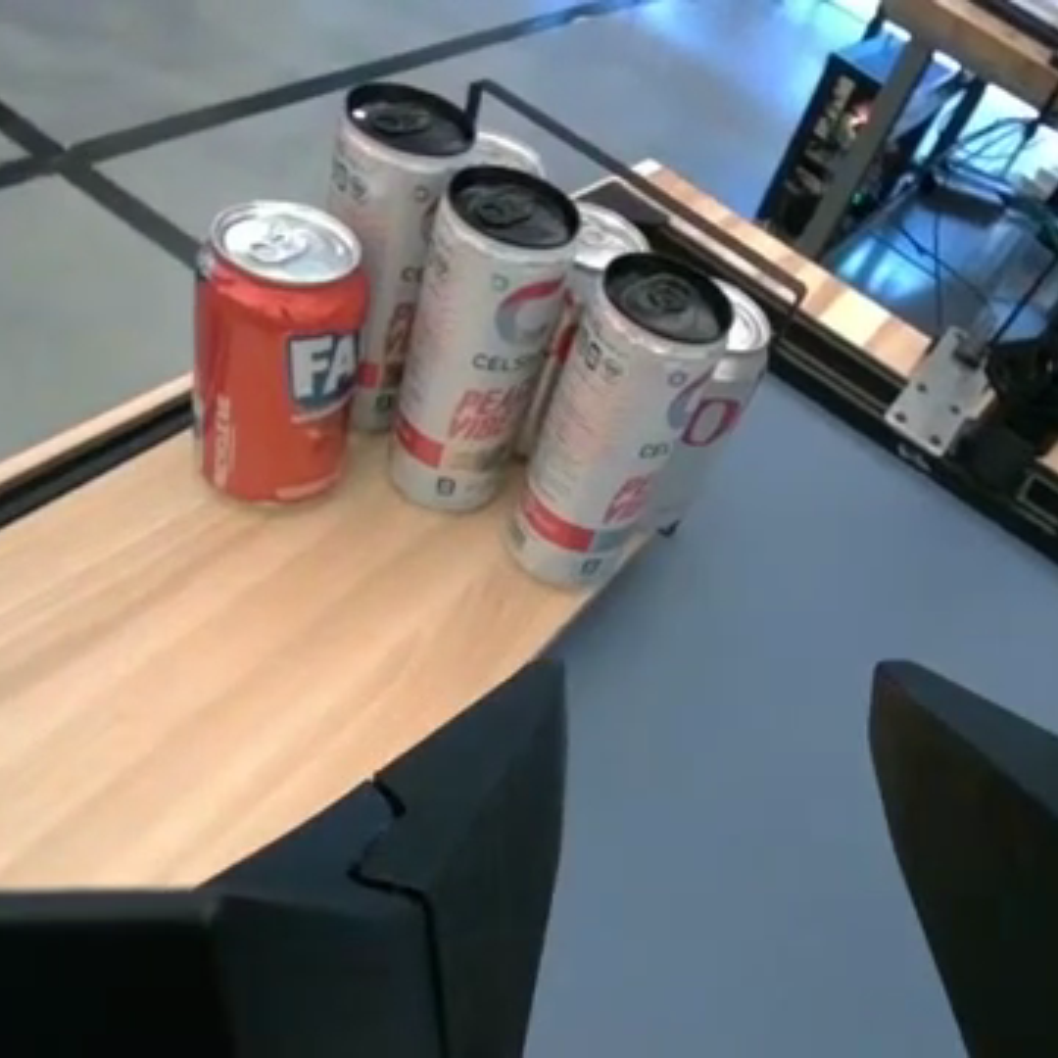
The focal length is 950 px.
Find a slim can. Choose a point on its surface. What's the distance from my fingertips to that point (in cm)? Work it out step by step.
Where the fingertips would meet: pixel (719, 705), depth ~ 11.0 cm
Slim can: pixel (509, 216), depth ~ 38.2 cm
Forward = object depth - fingertip depth = 38.2 - 11.0 = 27.2 cm
Right of the fingertips ~ -5.9 cm
Down from the fingertips ~ -14.9 cm
Straight-line distance = sqrt(forward**2 + right**2 + down**2) = sqrt(27.2**2 + (-5.9)**2 + (-14.9)**2) = 31.6 cm
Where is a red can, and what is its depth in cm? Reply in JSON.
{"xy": [280, 307], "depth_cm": 37.3}
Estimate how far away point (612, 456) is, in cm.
40.9
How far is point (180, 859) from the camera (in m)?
0.324
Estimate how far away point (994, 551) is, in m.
0.687
